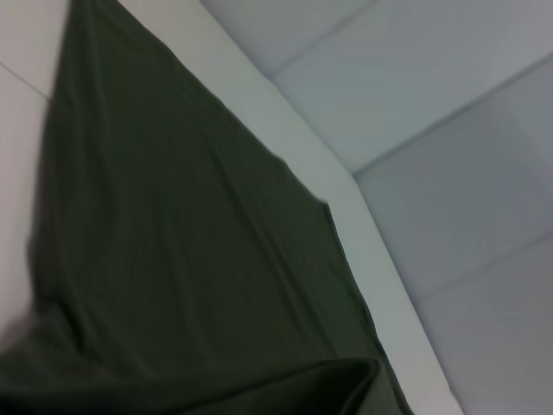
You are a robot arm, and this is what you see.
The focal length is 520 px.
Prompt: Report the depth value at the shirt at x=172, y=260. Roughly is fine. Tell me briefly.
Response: The depth at the shirt at x=172, y=260 is 36 cm.

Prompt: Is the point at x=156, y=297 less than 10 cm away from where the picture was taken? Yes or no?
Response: No

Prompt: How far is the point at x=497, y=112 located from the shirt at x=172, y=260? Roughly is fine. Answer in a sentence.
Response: The actual distance between the point at x=497, y=112 and the shirt at x=172, y=260 is close to 95 cm.

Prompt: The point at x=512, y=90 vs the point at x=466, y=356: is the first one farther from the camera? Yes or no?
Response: Yes

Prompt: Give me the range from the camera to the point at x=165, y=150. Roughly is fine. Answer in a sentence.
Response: The distance from the camera to the point at x=165, y=150 is 44 cm.

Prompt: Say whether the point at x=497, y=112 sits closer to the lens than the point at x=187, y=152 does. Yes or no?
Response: No

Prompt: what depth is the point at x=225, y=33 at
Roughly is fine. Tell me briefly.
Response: The depth at the point at x=225, y=33 is 91 cm.

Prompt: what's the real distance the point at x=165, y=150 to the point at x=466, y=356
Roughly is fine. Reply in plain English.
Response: Straight-line distance, the point at x=165, y=150 to the point at x=466, y=356: 70 cm.

